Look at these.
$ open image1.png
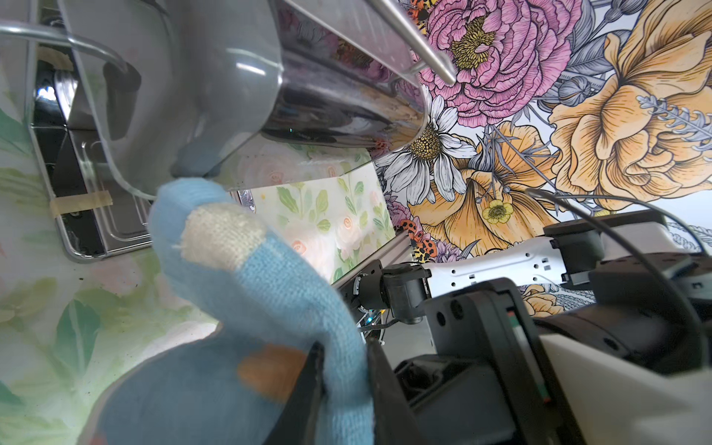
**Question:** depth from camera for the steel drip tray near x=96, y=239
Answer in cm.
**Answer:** 21.8 cm.

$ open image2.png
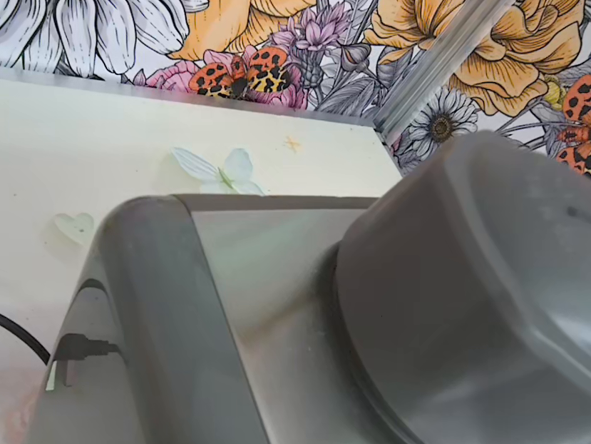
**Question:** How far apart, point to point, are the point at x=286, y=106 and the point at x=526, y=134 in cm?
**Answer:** 35.2 cm.

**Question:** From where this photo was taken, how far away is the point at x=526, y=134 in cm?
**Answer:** 72.2 cm.

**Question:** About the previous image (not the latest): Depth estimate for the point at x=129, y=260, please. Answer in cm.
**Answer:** 24.1 cm.

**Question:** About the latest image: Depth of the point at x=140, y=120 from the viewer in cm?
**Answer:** 55.0 cm.

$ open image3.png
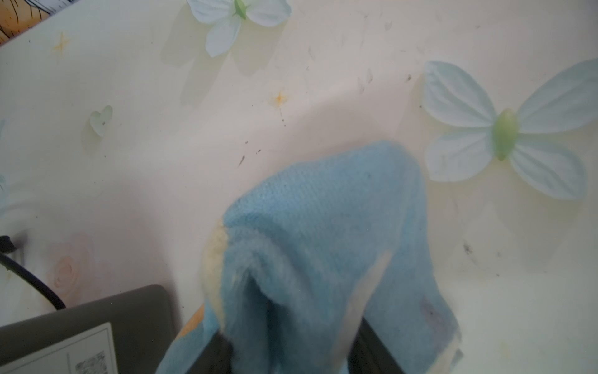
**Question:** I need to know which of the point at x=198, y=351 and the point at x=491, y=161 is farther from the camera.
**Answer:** The point at x=491, y=161.

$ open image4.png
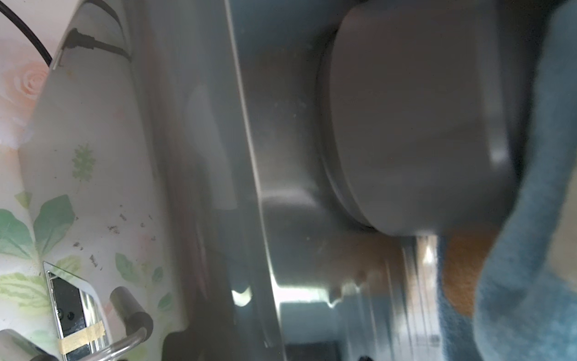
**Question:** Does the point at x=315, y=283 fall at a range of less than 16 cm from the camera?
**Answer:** Yes.

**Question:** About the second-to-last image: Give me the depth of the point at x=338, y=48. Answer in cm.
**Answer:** 17.7 cm.

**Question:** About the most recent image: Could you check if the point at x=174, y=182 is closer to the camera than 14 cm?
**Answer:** Yes.

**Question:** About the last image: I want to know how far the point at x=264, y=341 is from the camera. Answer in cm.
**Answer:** 7.7 cm.

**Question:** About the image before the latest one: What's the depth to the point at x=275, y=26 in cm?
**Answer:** 19.5 cm.

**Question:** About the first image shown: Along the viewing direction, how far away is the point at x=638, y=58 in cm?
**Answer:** 45.6 cm.

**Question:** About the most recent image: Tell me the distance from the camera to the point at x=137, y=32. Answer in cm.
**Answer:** 7.6 cm.

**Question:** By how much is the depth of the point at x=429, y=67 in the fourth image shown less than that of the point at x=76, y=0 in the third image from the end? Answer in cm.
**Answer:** 41.7 cm.

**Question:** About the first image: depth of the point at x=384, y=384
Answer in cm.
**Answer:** 7.2 cm.

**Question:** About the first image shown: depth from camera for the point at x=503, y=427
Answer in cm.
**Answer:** 9.3 cm.

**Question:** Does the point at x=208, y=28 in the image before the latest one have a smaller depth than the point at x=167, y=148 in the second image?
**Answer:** Yes.

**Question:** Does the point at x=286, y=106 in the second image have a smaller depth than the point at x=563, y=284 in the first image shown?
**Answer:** No.

